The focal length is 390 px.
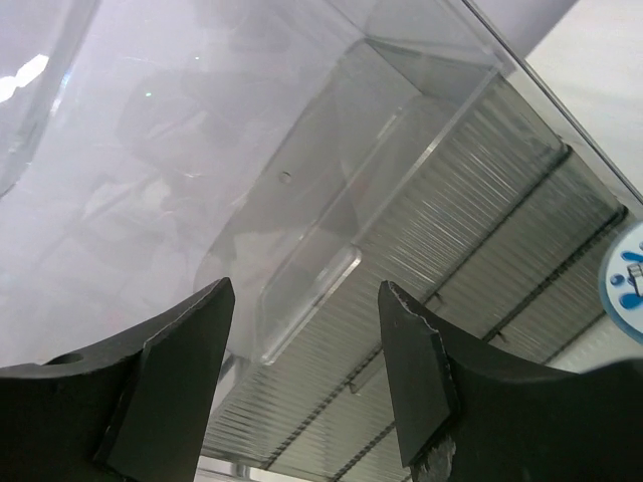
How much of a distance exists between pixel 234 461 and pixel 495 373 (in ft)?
0.67

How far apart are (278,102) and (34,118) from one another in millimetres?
280

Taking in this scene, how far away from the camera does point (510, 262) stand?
7.40 inches

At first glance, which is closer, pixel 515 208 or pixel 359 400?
pixel 515 208

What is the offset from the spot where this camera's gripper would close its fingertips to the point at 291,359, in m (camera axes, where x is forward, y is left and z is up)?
(0.042, 0.008, -0.038)

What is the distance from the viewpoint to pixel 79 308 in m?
0.51

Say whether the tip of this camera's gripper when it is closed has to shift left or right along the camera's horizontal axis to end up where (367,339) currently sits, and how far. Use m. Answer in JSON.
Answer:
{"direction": "right", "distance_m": 0.029}

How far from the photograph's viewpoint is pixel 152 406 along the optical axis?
0.08 meters

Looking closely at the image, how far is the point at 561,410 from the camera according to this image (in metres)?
0.04

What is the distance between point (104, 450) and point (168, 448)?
1.03 inches

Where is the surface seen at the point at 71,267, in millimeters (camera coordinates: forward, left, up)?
(483, 310, -26)

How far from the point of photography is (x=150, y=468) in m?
0.08

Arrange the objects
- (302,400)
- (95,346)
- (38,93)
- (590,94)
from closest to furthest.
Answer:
(95,346) < (302,400) < (590,94) < (38,93)

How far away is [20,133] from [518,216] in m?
0.46

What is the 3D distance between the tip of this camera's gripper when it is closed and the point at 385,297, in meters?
0.03

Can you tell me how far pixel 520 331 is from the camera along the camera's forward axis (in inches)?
8.41

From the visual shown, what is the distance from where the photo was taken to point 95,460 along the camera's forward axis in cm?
6.4

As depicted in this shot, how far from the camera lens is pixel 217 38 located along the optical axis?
0.49 meters

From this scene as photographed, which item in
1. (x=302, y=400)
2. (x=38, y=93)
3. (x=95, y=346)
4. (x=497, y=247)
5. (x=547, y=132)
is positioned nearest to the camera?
(x=95, y=346)

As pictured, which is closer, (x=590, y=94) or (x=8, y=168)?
(x=590, y=94)

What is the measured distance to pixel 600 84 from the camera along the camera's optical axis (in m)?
0.30

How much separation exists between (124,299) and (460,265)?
1.561 ft

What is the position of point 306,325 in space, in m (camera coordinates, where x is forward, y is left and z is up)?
(0.181, 0.007, -0.036)

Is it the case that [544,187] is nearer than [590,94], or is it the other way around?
[544,187]

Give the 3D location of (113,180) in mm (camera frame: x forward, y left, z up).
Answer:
(439, 235, 75)

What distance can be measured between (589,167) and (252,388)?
18.7cm

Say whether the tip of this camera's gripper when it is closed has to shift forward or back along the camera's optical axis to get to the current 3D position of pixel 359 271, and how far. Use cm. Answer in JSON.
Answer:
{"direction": "forward", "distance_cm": 2.3}
